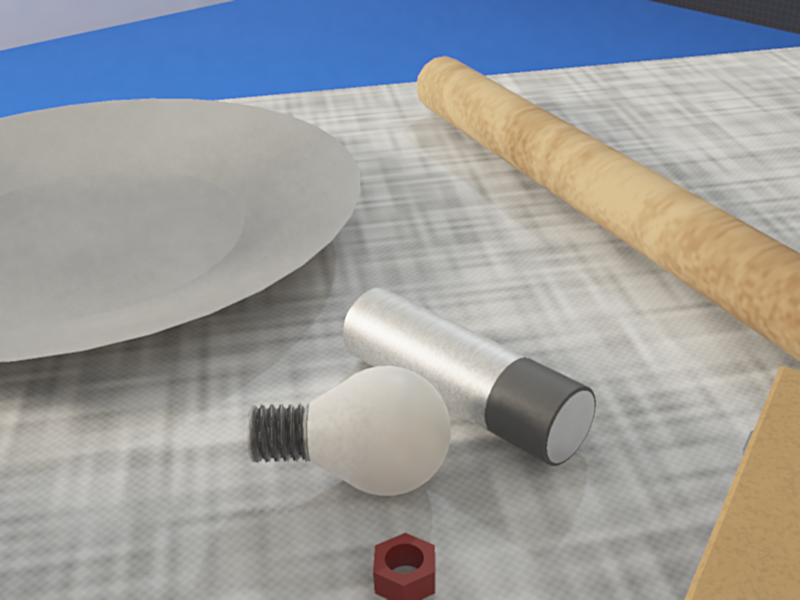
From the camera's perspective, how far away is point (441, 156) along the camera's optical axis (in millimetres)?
396

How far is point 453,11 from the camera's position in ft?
12.217

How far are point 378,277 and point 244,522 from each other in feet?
0.374

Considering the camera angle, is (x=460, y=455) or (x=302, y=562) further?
(x=460, y=455)

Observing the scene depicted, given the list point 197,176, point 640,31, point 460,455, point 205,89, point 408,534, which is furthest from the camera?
point 640,31

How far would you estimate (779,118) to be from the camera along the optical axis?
417 millimetres

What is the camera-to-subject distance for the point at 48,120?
40.3cm

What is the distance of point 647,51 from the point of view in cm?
320.0

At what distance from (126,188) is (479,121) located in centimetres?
14.2

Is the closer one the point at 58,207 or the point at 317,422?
the point at 317,422

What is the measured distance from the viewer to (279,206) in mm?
340

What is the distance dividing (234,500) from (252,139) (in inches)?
7.69

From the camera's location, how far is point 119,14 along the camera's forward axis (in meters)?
3.734

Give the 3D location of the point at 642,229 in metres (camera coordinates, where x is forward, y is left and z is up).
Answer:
(0.301, -0.077, 0.022)

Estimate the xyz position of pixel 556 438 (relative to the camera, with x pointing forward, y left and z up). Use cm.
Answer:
(22.4, -3.7, -3.3)

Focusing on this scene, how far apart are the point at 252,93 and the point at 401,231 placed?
276.8 centimetres

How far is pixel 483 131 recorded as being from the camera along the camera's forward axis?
1.252 ft
